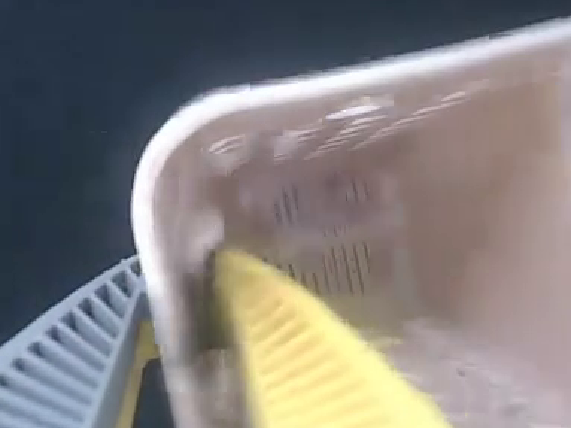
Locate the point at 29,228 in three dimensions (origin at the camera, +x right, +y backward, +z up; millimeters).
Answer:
(-94, -245, -6)

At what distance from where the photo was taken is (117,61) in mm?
253

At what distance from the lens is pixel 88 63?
0.828 ft

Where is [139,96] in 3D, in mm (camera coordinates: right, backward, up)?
(-55, -252, 45)

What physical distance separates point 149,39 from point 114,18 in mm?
17

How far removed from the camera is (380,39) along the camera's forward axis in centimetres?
26.2

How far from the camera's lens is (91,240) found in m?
0.247

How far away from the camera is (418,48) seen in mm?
263

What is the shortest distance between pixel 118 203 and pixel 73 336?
15.1 cm

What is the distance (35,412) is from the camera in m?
0.089

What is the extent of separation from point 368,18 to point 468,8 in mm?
39

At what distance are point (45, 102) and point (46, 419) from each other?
186 millimetres

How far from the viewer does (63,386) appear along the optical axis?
0.094 m

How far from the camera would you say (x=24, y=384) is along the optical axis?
3.66 inches

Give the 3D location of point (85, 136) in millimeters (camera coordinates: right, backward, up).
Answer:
(-75, -249, 29)

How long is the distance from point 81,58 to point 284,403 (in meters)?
0.196

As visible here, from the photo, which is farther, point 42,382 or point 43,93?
point 43,93

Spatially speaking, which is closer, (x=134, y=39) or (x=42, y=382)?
(x=42, y=382)

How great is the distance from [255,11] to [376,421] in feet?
0.660

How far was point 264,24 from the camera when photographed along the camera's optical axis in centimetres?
25.9
